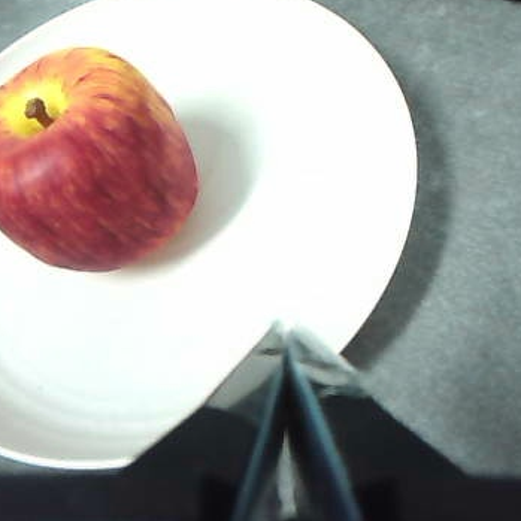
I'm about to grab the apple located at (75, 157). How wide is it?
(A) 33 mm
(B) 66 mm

(B)

